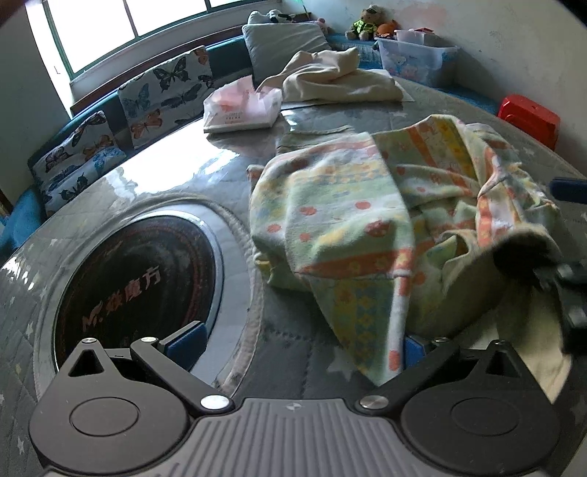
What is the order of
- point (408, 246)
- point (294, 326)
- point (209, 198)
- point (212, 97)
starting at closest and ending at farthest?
1. point (408, 246)
2. point (294, 326)
3. point (209, 198)
4. point (212, 97)

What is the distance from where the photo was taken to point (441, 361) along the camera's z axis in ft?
0.243

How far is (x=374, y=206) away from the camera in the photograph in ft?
0.534

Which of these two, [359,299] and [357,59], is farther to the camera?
[357,59]

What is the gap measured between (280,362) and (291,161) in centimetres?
16.1

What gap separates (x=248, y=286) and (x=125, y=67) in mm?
2575

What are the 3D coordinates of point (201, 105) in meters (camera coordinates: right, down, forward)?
(-0.600, -0.923, 1.447)

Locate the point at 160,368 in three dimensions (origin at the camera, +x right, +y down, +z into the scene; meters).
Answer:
(-0.043, 0.037, 0.072)

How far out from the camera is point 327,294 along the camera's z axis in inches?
6.05

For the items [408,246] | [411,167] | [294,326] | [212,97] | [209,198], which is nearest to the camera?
[408,246]

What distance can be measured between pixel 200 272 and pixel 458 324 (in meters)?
0.213

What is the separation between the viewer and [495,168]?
0.563 ft

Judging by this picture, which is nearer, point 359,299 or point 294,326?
point 359,299

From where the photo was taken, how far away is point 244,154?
345 millimetres

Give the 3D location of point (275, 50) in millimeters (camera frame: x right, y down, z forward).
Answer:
(-149, -1387, 1475)

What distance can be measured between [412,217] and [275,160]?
13.4cm

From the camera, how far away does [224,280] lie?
21.9cm

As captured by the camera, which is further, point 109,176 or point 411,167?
point 109,176

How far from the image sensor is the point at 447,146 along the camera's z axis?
247 mm

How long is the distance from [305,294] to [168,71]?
69.93 inches

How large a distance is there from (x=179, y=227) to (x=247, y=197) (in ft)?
0.265

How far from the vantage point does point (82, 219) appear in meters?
0.340

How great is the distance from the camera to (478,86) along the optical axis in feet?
3.578
